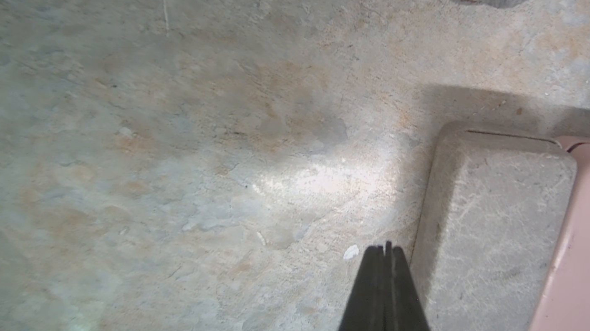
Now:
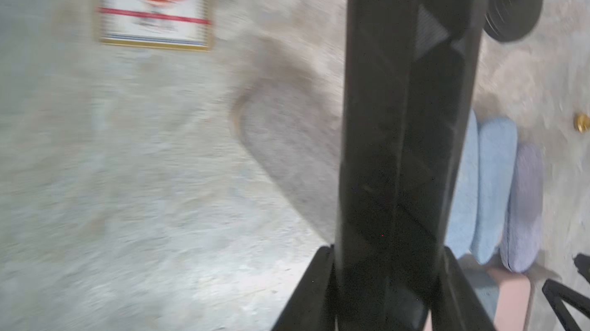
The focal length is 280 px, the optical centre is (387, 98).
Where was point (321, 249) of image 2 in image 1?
moved
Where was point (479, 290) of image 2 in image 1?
out of view
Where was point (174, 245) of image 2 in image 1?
out of view
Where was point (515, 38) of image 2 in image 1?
out of view
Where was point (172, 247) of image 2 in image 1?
out of view
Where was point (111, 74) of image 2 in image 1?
out of view
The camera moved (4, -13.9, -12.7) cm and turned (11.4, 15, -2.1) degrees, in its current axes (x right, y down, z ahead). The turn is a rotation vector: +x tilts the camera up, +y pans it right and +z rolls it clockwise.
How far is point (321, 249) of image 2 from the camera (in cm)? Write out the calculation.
In image 1: it moved, so can't triangulate
Depth by eye ~ 9.1 cm
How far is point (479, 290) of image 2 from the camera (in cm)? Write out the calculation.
In image 1: out of view, so can't triangulate
Depth by eye ~ 31.7 cm
